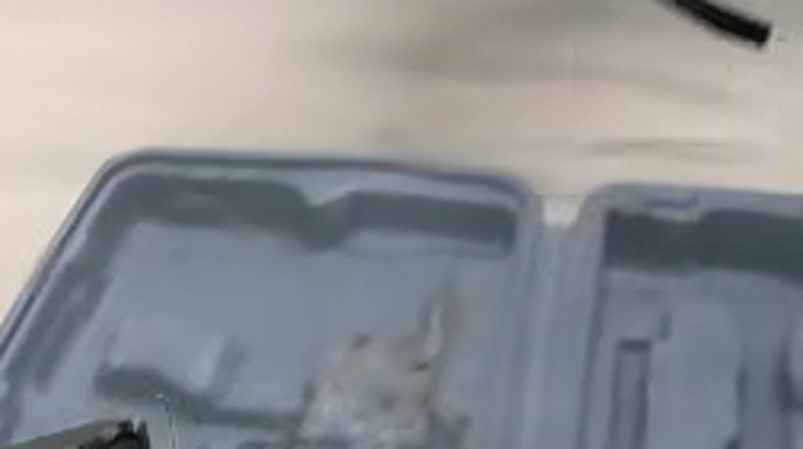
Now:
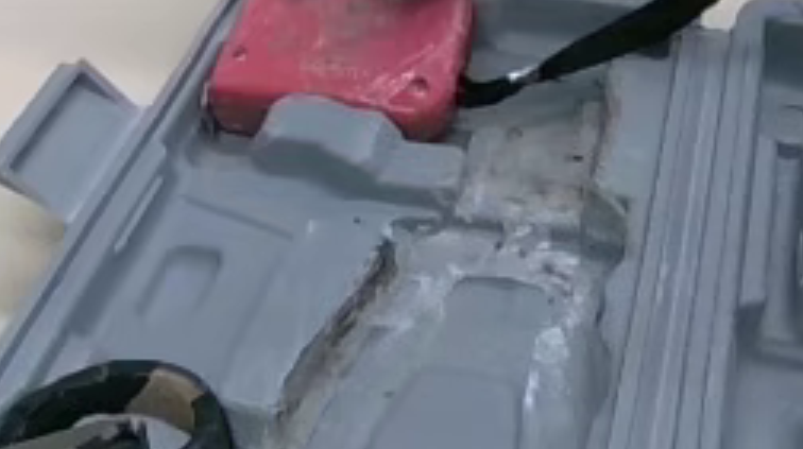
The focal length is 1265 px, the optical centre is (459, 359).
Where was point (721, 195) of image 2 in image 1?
[561, 402]
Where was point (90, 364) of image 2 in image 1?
out of view
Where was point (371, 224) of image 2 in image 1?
out of view
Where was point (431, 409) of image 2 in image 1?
out of view
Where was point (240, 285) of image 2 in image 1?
out of view
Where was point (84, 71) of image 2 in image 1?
out of view
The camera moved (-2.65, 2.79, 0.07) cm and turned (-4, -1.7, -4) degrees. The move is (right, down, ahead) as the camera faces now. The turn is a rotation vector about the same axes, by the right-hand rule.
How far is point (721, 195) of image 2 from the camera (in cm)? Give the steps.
In image 1: (561, 402)
Lens distortion: small
Corrected for the turn = (561, 402) rotated by (4, 1.7, 4) degrees = (599, 322)
Shift in y = 322 - 195 = 127 px
Pixels from centre = 322 - 359 = -37 px
Depth = (focal length * move down - pixels from centre * move ahead) / shift = (1265 * 2.79 - (-37) * 0.07) / 127 = (3529.35 - (-2.59)) / 127 = 3531.94 / 127 = 27.8 cm
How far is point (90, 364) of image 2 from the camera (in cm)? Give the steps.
In image 1: out of view, so can't triangulate
Depth by eye: about 24.6 cm
